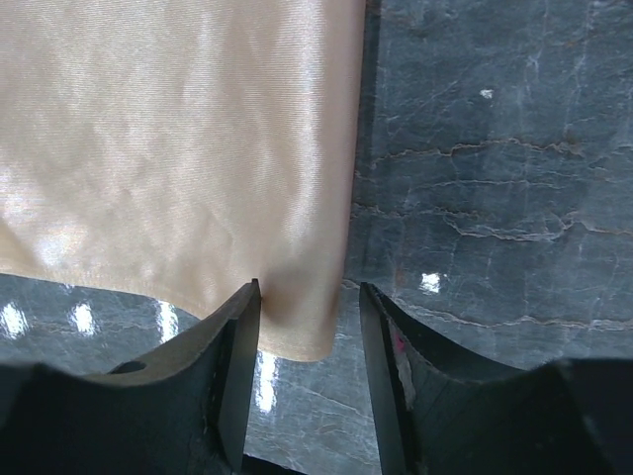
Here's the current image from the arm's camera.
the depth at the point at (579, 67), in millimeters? 110 mm.
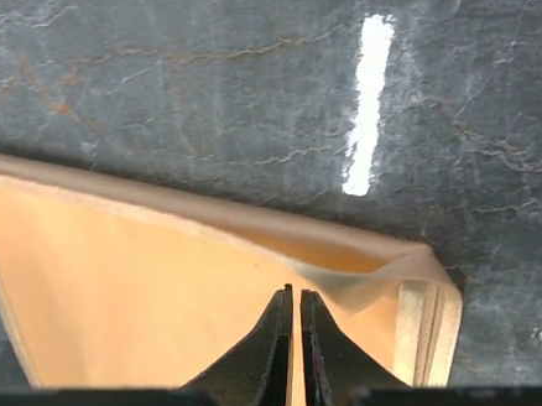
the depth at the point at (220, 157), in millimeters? 181 mm.
